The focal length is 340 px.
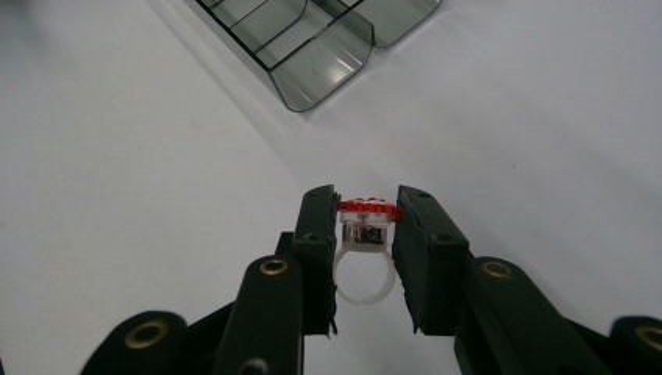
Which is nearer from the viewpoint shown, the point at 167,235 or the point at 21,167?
the point at 167,235

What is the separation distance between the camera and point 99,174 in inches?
8.15

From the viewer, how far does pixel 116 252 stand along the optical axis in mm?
185

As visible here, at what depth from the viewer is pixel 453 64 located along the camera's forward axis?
18.8cm

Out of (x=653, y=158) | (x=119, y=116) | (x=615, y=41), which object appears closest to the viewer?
(x=653, y=158)

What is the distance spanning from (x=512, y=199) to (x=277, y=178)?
11.6 cm

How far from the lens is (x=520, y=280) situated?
0.211 ft

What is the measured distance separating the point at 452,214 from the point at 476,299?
0.101 meters

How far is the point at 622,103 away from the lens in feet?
0.536

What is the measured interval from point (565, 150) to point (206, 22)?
23.4 centimetres

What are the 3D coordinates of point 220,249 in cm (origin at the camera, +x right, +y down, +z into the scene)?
(-5.6, 3.2, 17.4)

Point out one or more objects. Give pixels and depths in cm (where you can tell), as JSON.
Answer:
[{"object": "box", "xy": [313, 39], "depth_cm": 15.4}, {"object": "toy ring", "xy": [364, 247]}, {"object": "white worktop", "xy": [117, 157], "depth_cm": 20.9}]

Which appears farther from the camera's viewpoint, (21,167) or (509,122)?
(21,167)

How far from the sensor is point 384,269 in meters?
0.154

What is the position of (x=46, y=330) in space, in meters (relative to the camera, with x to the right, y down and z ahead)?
(-0.149, 0.075, 0.176)

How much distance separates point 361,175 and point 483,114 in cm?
7.0

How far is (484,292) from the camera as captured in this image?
0.060 m

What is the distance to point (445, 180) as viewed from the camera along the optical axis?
0.166 meters
